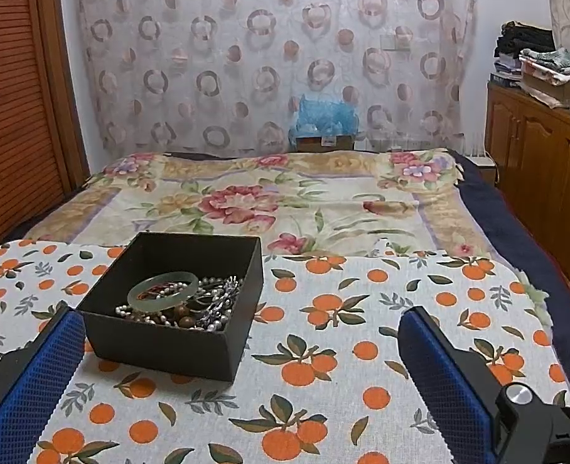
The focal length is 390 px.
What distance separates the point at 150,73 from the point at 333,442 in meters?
2.237

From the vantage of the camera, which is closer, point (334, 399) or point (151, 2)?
point (334, 399)

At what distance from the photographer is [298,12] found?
1851 millimetres

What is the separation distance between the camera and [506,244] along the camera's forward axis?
91.5 centimetres

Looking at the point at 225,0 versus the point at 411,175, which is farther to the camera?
the point at 225,0

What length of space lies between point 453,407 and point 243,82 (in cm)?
217.0

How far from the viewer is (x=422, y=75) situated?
1922 millimetres

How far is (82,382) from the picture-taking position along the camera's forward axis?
0.275 m

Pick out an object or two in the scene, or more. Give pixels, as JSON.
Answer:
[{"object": "pale green jade bangle", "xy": [163, 288]}]

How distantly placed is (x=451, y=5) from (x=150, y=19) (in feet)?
5.572

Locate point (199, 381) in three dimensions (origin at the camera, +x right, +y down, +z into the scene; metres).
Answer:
(-0.065, 0.119, 0.285)

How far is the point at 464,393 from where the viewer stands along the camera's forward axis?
7.6 centimetres

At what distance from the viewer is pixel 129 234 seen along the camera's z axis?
1056mm

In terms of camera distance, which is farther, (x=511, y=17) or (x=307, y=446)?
(x=511, y=17)

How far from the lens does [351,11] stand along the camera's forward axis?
1.823m

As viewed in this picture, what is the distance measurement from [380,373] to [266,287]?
0.148m

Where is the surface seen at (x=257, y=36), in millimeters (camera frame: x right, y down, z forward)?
(-130, -1065, 1922)

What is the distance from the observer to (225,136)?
2.205 meters
